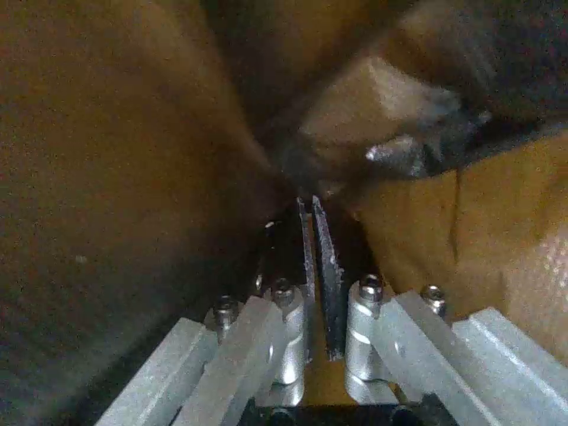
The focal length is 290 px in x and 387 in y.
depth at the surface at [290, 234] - 11.9 cm
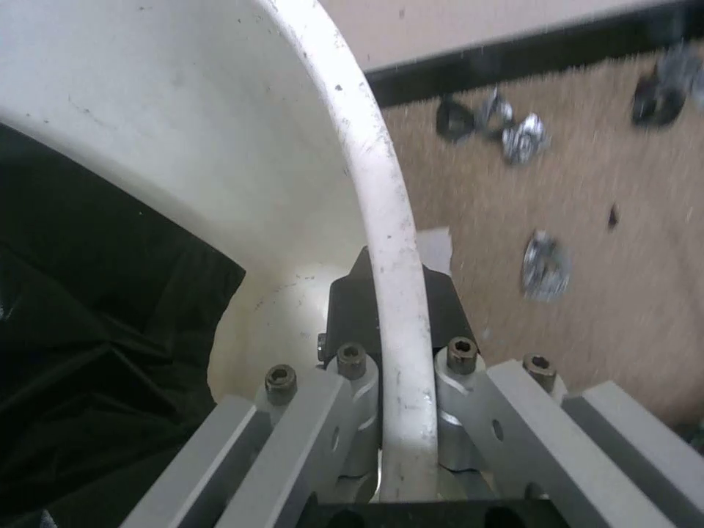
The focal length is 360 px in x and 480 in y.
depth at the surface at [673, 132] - 43.0 cm
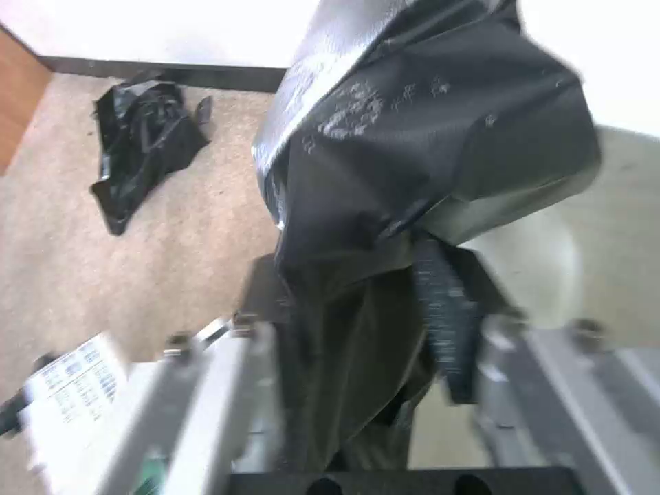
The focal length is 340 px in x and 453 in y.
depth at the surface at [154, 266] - 68.3 cm
